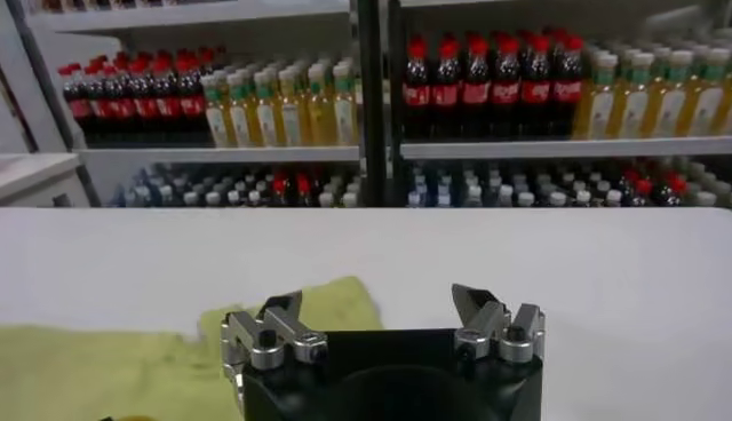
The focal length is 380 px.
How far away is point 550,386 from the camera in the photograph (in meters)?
0.270

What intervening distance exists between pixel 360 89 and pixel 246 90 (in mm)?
359

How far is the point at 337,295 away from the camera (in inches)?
14.32

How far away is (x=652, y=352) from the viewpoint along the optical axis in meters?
0.289

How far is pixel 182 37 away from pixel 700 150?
150.4 centimetres

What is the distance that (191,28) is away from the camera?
122.5cm

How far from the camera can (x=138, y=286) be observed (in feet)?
1.310

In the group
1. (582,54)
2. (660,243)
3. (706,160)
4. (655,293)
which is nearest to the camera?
(655,293)

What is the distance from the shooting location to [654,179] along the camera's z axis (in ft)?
3.242

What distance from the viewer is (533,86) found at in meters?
0.894

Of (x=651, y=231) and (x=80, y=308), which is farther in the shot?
(x=651, y=231)

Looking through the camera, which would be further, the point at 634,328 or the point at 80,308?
the point at 80,308

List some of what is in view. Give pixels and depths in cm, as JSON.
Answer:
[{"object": "shirt", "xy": [149, 360], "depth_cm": 30.7}]

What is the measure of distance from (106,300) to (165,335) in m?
0.105

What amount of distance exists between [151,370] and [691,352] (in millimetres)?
419

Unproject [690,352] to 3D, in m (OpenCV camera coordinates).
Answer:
(0.244, 0.105, 0.287)

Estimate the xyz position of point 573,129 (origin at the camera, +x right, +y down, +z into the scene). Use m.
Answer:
(0.509, -0.213, 0.943)

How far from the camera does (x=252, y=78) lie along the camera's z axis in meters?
1.049
